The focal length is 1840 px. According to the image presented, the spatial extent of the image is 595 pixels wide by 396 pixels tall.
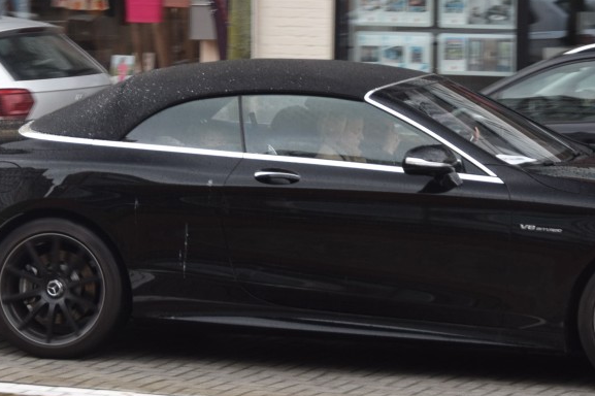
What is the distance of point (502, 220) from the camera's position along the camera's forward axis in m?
8.27

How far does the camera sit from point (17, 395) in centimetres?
823

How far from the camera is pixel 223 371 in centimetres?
883

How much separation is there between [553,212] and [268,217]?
1.34 meters

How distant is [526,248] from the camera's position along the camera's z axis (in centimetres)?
823

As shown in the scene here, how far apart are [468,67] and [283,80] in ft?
33.2

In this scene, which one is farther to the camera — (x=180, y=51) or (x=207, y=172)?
(x=180, y=51)

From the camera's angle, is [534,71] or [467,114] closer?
[467,114]

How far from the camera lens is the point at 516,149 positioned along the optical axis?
8.74 metres

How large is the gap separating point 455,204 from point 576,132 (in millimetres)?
3684

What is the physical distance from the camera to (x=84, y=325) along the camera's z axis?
29.3ft

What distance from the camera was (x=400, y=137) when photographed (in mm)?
8537

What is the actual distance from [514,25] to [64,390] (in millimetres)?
10967

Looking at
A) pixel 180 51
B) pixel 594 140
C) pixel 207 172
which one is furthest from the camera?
pixel 180 51

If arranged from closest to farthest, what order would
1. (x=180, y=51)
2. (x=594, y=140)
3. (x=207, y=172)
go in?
(x=207, y=172) → (x=594, y=140) → (x=180, y=51)

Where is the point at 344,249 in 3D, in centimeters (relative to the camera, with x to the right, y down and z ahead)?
(22, 24, 849)

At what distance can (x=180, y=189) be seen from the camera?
8725 millimetres

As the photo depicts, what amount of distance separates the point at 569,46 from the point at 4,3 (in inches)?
256

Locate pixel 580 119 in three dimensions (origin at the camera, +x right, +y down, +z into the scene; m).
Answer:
(1.83, -0.51, 11.88)

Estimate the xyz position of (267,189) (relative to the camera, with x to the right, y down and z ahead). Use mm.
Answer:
(-139, -41, 8598)

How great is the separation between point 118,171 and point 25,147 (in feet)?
1.83

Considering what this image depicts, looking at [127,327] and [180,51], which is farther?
[180,51]

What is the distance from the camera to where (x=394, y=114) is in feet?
28.1
